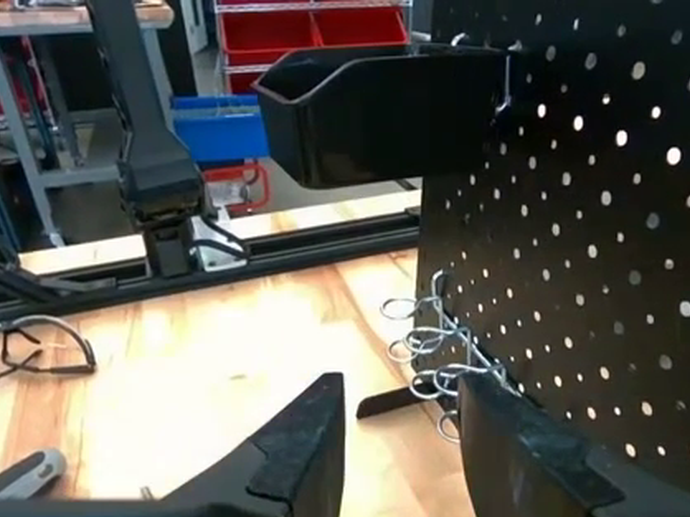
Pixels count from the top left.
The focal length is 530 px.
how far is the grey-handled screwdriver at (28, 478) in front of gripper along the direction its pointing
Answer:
207 millimeters along the approach axis.
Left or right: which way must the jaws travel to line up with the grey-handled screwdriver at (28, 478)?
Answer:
left
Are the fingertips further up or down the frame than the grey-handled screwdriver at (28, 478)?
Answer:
The fingertips are further up in the frame.
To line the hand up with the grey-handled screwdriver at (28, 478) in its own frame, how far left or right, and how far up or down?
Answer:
It's 238 millimeters to the left and 191 millimeters down.
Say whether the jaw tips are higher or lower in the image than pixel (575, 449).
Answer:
The jaw tips are higher in the image.
